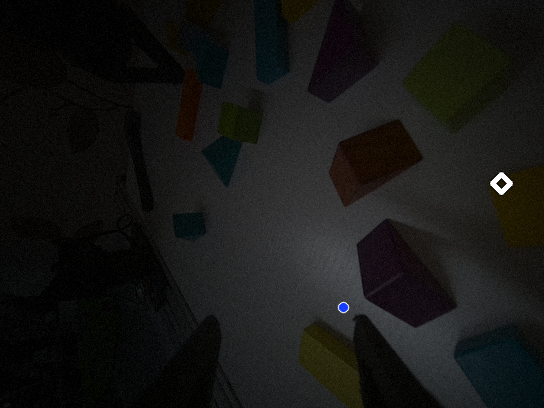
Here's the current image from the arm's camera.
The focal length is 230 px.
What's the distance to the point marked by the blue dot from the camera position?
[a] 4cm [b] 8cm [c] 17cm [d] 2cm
c

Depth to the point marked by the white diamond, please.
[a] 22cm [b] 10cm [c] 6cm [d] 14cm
b

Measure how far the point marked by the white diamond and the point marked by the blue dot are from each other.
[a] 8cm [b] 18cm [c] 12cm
c

